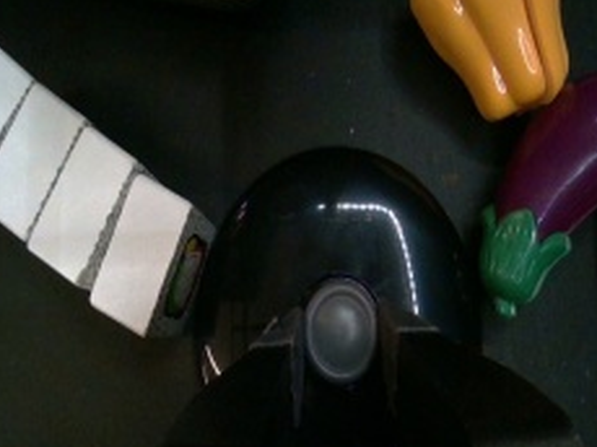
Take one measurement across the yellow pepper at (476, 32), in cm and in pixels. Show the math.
Physical size ≈ 4.7 cm
Opposite edges: (424, 32), (561, 32)
Size in the image = 561 − 424 = 137 px
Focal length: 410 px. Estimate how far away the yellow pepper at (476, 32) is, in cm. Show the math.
Distance from the camera = focal length × physical size / size in the image = 410 × 4.7 / 137 = 14.1 cm
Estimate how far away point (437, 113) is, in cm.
17.1
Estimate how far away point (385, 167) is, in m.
0.160
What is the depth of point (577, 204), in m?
0.142
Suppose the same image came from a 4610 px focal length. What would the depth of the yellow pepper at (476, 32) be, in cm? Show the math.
Distance from the camera = focal length × physical size / size in the image = 4610 × 4.7 / 137 = 158.2 cm
